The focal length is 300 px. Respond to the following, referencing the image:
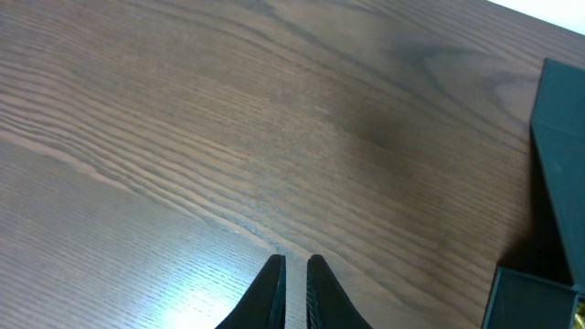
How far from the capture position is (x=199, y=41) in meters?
0.329

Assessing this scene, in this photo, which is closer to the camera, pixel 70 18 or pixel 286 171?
pixel 286 171

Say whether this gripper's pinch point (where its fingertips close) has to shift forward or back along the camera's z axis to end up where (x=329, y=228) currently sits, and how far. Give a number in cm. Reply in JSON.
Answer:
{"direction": "forward", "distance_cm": 20.5}

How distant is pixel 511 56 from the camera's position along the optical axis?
332mm

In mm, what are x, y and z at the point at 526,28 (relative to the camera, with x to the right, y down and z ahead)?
(266, -157, 337)

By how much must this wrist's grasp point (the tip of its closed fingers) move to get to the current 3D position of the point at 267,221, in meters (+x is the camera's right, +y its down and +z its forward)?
(-0.027, 0.023, 0.205)

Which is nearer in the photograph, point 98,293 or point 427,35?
point 98,293

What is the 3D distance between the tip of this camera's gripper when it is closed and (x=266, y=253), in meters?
0.209

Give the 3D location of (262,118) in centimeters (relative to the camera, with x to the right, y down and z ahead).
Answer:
(-3.4, -5.0, 31.6)

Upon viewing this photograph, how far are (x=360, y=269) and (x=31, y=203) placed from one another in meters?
0.340

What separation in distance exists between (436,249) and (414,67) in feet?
0.647

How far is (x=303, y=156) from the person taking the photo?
310 mm

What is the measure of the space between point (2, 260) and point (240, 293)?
0.238 meters

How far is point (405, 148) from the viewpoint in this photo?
0.314m

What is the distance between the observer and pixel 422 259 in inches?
11.69

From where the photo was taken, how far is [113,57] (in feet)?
1.064

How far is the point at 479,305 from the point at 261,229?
0.229 meters

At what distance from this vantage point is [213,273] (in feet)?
0.957

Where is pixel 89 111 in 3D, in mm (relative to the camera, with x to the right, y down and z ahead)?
(-220, -58, 315)

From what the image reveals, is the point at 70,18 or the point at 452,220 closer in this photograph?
the point at 452,220

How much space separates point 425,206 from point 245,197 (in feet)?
0.608

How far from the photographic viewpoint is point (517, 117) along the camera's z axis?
12.63 inches

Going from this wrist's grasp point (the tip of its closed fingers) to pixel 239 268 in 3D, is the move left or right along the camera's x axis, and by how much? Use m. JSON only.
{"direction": "left", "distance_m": 0.053}

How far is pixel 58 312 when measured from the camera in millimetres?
285

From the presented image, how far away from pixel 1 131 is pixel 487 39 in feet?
1.771
